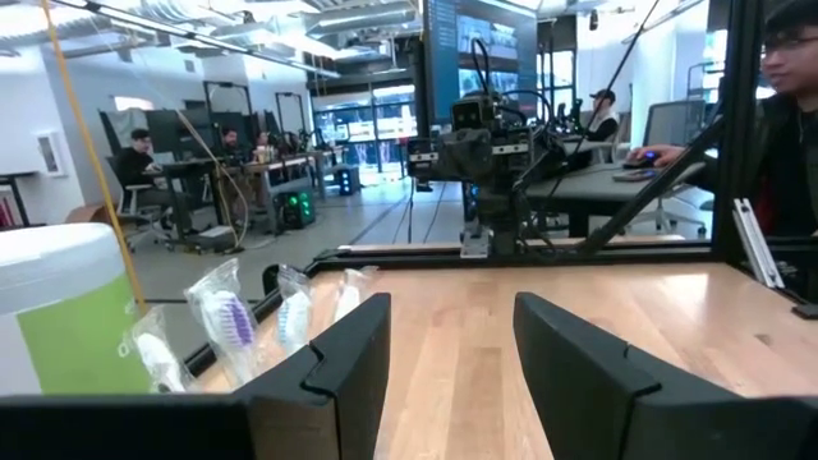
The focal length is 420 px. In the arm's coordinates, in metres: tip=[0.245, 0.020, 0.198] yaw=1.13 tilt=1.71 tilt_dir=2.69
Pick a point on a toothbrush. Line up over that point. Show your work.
Toothbrush: at (160, 363)
Spot straight below the gripper: below the picture
Offset right in the picture ≈ -0.159 m
Offset up in the picture ≈ 0.107 m
Picture right, in the arm's axes = (cos(yaw), sin(yaw)) = (cos(1.13), sin(1.13)) = (0.427, 0.904)
Picture up, in the arm's axes = (-sin(yaw), cos(yaw)) = (-0.904, 0.427)
Move = offset right * picture right + offset up * picture up = -0.159 * (0.427, 0.904) + 0.107 * (-0.904, 0.427) = (-0.165, -0.098) m
Goal = tip + move = (0.245, 0.020) + (-0.165, -0.098) = (0.080, -0.078) m
Distance to move = sqrt((-0.165)^2 + (-0.098)^2) = 0.192 m
Lined up to begin with (within 0.02 m)? 0.192 >= 0.02, so no
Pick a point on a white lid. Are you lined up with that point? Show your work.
White lid: at (60, 260)
Spot straight below the gripper: below the picture
Offset right in the picture ≈ -0.209 m
Offset up in the picture ≈ 0.117 m
Picture right, in the arm's axes = (cos(yaw), sin(yaw)) = (cos(1.13), sin(1.13)) = (0.427, 0.904)
Picture up, in the arm's axes = (-sin(yaw), cos(yaw)) = (-0.904, 0.427)
Move = offset right * picture right + offset up * picture up = -0.209 * (0.427, 0.904) + 0.117 * (-0.904, 0.427) = (-0.195, -0.139) m
Goal = tip + move = (0.245, 0.020) + (-0.195, -0.139) = (0.050, -0.119) m
Distance to move = sqrt((-0.195)^2 + (-0.139)^2) = 0.239 m
Lined up (within 0.02 m)? 0.239 >= 0.02, so no
